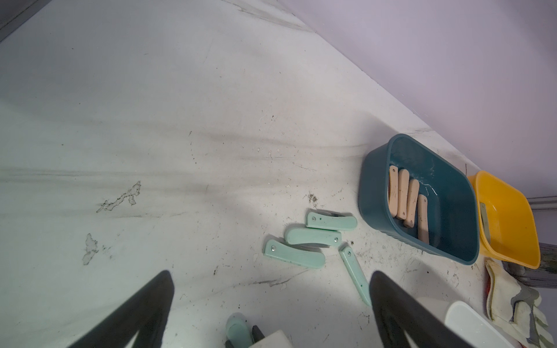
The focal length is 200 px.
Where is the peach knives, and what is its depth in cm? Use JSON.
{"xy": [401, 196], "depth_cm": 38.0}
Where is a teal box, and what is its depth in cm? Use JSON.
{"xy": [371, 196], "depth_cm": 31.7}
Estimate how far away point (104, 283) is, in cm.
19.7
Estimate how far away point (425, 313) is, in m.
0.068
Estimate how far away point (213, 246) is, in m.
0.243
